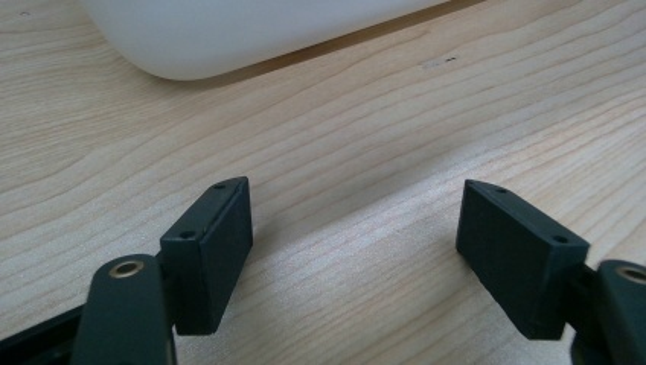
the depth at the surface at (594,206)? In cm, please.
Somewhere near 11.4 centimetres.

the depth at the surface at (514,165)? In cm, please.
Somewhere near 12.3 centimetres.

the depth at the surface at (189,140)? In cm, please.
Somewhere near 12.7 centimetres.

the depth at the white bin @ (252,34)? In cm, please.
Somewhere near 12.5 centimetres.

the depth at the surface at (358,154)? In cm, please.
Somewhere near 12.5 centimetres.

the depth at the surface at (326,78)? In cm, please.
Somewhere near 14.4 centimetres.

